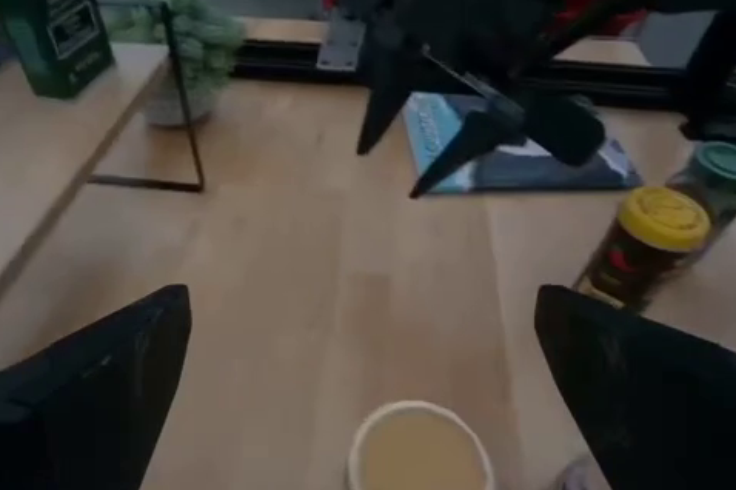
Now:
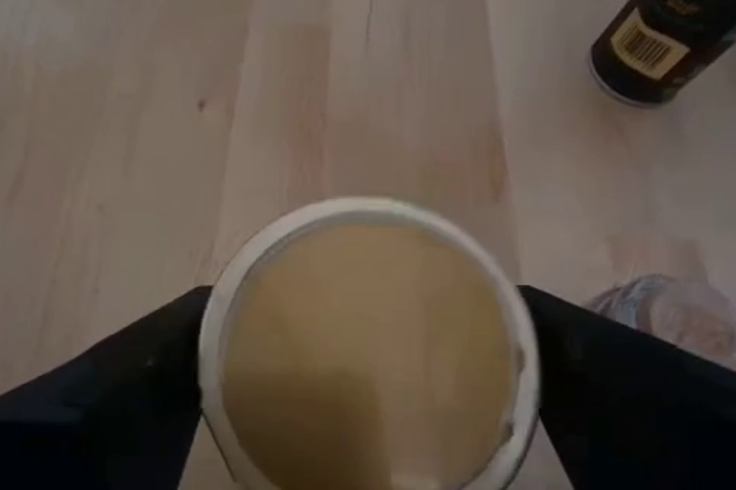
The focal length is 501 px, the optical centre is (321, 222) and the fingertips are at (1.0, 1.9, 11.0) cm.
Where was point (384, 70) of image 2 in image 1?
[426, 302]
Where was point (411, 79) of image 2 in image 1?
[444, 309]
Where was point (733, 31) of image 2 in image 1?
[647, 294]
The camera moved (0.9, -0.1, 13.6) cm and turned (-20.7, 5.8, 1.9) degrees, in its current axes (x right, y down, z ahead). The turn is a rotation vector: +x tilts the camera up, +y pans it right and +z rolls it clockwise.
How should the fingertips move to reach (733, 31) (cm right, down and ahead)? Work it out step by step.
Same point in image 1: (647, 294)
Lens distortion: small
Without the rotation = (647, 294) rotated by (20.7, -5.8, -1.9) degrees = (583, 102)
Disparity in x = 583 - 733 = -150 px
Pixels from centre = 583 - 321 = 262 px
Depth = (focal length * move right - pixels from centre * move ahead) / disparity = (501 * 0.9 - 262 * 13.6) / (-150) = (450.9 - 3563.2) / (-150) = -3112.3 / (-150) = 20.7 cm
Right of the camera: about 17.3 cm
Down from the camera: about -8.0 cm
Offset = (right, down, depth) - fingertips = (17.3, -8.0, 20.7) - (1.0, 1.9, 11.0) = (16.3, -9.9, 9.7) cm
Would the fingertips close on that exact spot? no
